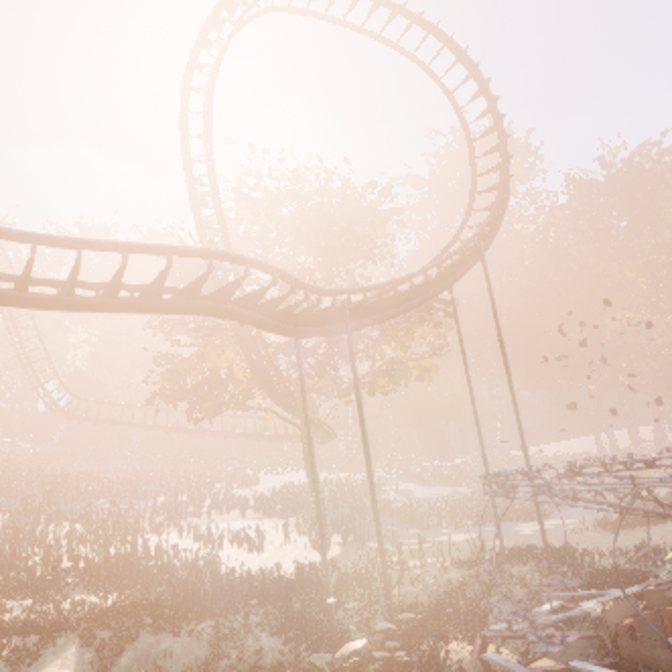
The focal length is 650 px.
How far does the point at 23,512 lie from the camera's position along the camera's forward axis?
38.9m

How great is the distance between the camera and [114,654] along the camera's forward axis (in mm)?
18563

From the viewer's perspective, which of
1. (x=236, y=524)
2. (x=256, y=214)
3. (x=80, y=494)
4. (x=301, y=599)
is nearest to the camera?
(x=301, y=599)

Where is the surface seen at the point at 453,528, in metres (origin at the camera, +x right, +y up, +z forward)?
(6.65, -11.04, 38.76)

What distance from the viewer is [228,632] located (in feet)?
62.8

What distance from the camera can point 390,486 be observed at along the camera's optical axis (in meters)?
51.0

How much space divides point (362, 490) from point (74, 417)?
22.7 metres

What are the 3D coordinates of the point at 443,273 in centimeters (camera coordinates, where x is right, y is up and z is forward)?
(386, 237, 2403)

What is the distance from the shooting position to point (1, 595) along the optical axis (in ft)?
80.2

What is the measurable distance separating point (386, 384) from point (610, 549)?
540 inches

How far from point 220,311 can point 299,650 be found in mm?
9509

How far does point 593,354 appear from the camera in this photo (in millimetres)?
64829

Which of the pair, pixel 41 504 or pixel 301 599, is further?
pixel 41 504

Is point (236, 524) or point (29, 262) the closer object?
point (29, 262)

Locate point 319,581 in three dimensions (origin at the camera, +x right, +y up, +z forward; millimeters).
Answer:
(-648, -8330, 22717)

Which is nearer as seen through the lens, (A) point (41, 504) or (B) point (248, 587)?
(B) point (248, 587)

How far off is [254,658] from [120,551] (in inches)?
568

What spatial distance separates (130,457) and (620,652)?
69.0 metres

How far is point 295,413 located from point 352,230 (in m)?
9.44

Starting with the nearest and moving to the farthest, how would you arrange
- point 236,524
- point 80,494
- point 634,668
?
point 634,668
point 236,524
point 80,494

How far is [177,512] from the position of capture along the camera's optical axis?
3773 cm

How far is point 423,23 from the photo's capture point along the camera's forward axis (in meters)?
26.1

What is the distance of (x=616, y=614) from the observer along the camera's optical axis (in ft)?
47.0
